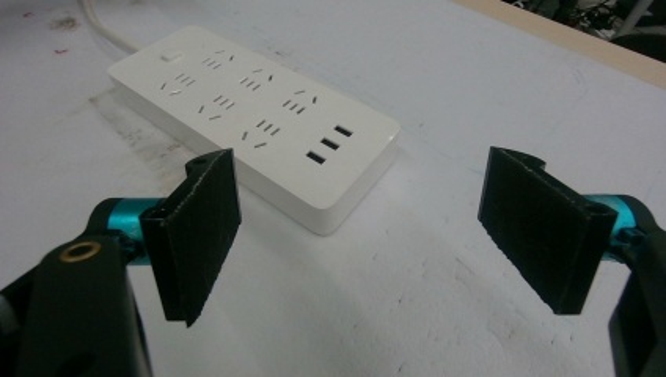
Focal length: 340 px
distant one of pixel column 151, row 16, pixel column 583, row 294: pixel column 151, row 16
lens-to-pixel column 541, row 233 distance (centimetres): 9
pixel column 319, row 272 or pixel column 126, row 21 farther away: pixel column 126, row 21
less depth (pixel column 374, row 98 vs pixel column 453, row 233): pixel column 453, row 233
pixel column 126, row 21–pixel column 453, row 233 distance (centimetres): 38
